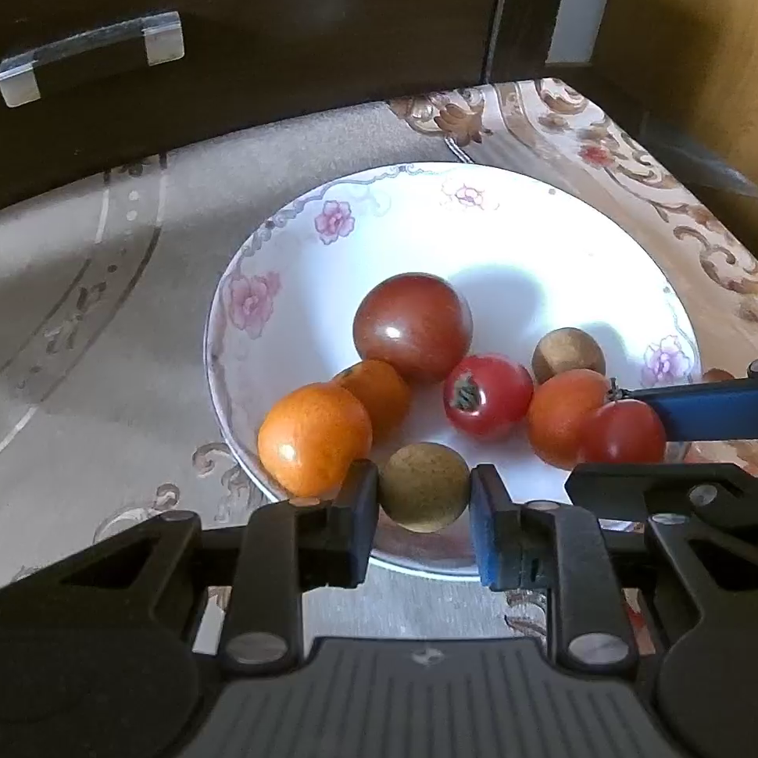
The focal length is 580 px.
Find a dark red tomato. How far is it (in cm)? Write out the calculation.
Pixel: (488, 391)
Edge pixels: (447, 378), (526, 412)
Apparent size = √((526 − 447)² + (412 − 378)²) = 86 px
Actual size ≈ 2.9 cm
Distance = focal length × actual size / apparent size = 580 × 2.9 / 86 = 19.6 cm
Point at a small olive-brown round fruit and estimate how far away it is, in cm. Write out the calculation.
Pixel: (423, 483)
Edge pixels: (424, 442), (424, 532)
Apparent size = 532 − 442 = 90 px
Actual size ≈ 2.4 cm
Distance = focal length × actual size / apparent size = 580 × 2.4 / 90 = 15.5 cm
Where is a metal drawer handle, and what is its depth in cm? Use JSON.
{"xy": [123, 46], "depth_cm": 21.4}
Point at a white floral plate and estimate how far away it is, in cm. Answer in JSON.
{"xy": [536, 261], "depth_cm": 25.8}
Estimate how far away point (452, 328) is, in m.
0.198
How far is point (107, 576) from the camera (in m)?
0.074
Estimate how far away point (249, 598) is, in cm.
7.1
